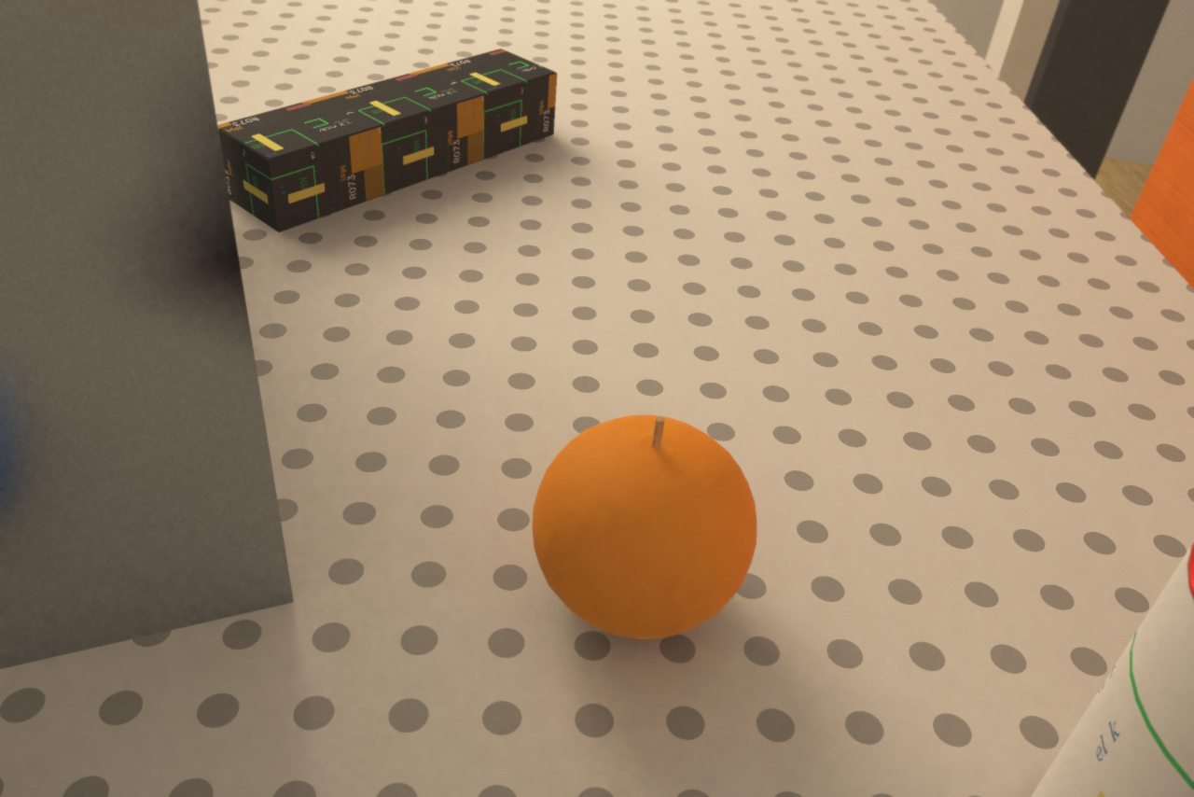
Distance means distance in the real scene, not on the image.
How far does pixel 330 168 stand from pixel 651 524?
0.967 feet

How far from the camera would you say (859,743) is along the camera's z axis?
0.935 feet

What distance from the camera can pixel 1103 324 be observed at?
0.475m

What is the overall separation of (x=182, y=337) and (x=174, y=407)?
2.1 cm

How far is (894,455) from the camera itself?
386 millimetres

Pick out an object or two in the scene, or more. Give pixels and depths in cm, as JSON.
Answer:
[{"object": "box", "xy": [383, 136], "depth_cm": 49.9}]

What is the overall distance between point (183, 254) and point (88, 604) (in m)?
0.113

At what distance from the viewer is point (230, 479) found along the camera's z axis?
27.1 centimetres

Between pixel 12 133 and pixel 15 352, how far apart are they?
0.053 m

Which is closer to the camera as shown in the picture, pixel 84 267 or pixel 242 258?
pixel 84 267

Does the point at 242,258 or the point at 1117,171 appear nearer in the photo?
the point at 242,258

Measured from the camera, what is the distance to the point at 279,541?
0.291 meters

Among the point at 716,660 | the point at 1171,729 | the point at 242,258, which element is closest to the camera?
the point at 1171,729

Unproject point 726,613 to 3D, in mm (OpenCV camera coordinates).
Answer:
(41, 68, 318)

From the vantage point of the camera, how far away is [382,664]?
0.962 ft

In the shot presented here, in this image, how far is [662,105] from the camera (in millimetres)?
642

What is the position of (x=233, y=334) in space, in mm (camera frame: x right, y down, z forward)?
(-88, -16, 245)

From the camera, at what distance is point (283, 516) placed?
1.102 ft
